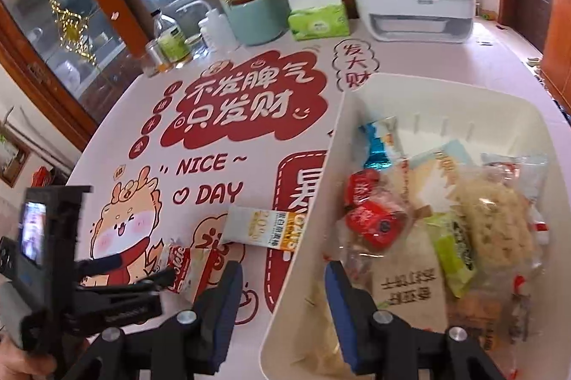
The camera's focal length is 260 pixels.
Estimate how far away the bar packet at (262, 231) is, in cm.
28.8
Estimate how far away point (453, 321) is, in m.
0.151
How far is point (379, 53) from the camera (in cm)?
42.0
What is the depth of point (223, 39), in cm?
56.7
